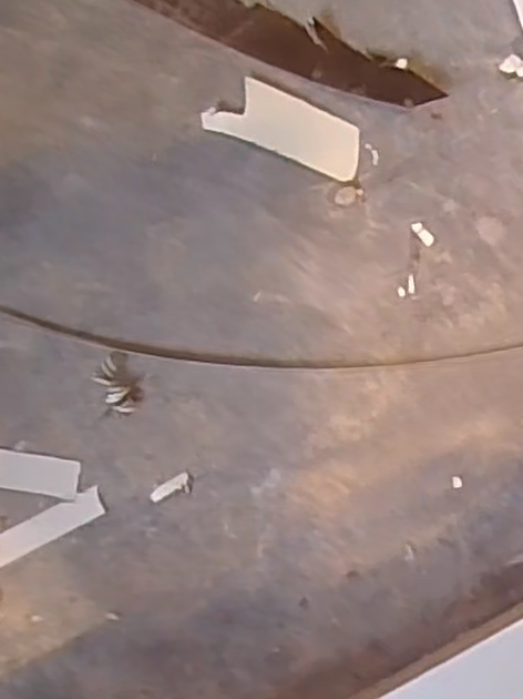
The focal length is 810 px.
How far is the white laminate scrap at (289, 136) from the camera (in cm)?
55.8
